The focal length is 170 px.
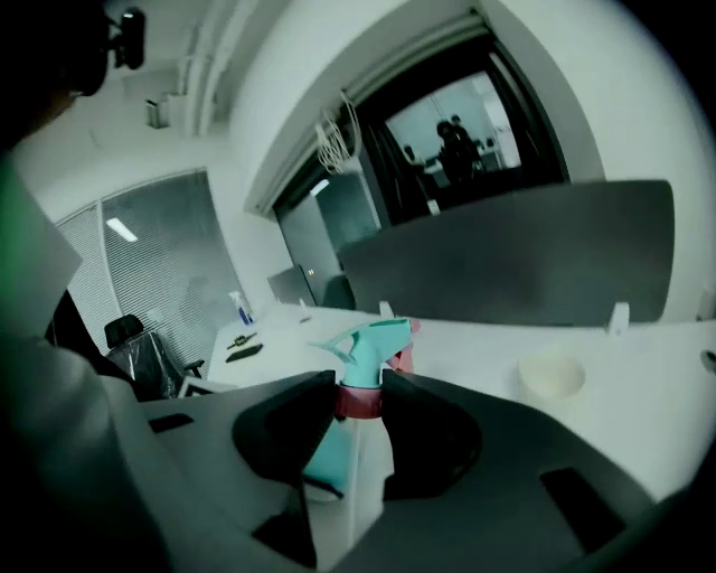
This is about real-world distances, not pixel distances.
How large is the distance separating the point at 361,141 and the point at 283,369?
1000 mm

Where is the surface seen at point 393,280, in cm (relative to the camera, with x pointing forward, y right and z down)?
(44.0, 9.0, -2.1)

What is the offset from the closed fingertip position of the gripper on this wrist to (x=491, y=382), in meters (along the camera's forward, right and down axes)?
(0.092, 0.208, 0.089)

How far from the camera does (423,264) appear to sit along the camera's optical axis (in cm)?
36.0

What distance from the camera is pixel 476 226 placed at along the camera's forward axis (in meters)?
0.254

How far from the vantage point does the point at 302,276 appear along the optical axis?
0.831m

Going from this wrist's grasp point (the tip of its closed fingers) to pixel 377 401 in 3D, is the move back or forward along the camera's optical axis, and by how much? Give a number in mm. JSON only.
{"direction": "back", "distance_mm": 19}

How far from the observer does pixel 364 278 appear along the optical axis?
1.686 ft

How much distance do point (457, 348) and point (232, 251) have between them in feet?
6.170

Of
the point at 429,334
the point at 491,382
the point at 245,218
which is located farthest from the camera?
the point at 245,218

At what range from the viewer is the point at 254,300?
1.568 meters

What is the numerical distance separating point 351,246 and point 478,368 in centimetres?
42.7

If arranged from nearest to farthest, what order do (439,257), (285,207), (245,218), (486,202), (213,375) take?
(486,202), (439,257), (213,375), (245,218), (285,207)

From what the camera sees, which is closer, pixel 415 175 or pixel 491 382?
pixel 491 382

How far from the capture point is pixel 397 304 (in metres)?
0.468

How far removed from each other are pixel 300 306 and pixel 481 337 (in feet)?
3.264

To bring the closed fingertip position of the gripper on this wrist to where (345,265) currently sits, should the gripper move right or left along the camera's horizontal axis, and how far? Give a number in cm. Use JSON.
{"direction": "left", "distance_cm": 3.9}

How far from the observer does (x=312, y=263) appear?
1.932 m

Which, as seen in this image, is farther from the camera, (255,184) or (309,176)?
(309,176)

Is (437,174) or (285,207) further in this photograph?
(285,207)

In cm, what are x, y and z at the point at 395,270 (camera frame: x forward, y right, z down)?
(42.1, 9.2, -4.6)

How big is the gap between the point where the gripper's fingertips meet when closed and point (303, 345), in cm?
47.8

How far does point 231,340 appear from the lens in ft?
2.693

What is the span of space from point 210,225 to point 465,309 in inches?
78.72

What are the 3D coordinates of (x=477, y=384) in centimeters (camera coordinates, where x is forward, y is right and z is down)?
(20.8, 18.1, 14.7)

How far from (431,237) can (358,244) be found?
210mm

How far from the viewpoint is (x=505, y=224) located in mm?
219
